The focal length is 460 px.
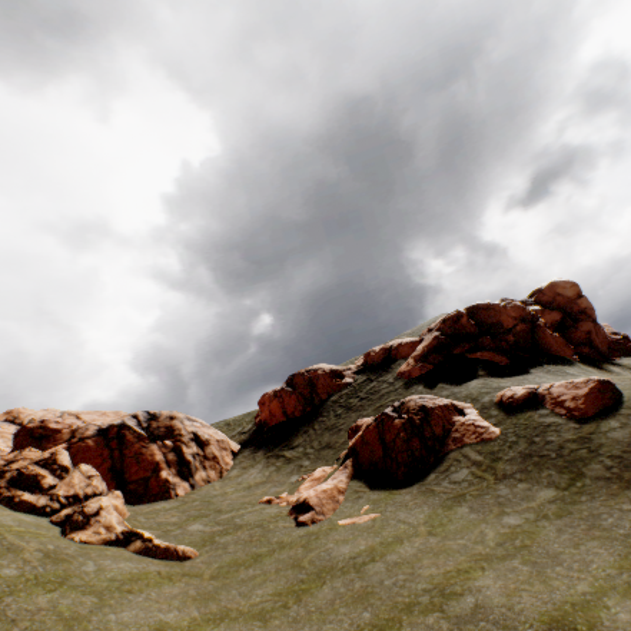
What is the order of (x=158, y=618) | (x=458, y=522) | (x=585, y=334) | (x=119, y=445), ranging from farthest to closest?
(x=585, y=334) > (x=119, y=445) > (x=458, y=522) > (x=158, y=618)

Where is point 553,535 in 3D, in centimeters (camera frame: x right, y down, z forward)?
(679, 633, 1191)

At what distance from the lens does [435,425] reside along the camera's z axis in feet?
67.6

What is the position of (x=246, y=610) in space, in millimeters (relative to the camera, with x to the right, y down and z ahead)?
(-1766, 7665, 11088)

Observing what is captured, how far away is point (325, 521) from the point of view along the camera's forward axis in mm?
16885

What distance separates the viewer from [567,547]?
36.6 feet

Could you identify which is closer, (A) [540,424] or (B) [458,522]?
(B) [458,522]

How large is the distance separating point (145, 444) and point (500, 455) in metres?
19.5

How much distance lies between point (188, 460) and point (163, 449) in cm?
149

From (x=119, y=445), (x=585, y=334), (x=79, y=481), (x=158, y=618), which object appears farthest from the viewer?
(x=585, y=334)

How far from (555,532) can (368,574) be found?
555cm

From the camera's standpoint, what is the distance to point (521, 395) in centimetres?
2038

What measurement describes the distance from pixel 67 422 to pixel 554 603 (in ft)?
90.7

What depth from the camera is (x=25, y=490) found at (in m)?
18.3

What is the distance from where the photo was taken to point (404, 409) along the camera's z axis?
872 inches

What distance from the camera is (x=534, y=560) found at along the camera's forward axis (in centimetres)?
1088

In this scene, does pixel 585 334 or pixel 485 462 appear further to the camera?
pixel 585 334

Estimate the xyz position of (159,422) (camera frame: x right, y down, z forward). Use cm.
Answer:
(-968, 697, 2882)

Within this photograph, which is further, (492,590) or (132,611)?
(132,611)

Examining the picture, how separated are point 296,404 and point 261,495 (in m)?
11.0

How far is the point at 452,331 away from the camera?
30061mm

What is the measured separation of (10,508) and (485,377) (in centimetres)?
2301

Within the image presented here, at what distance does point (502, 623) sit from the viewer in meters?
8.47
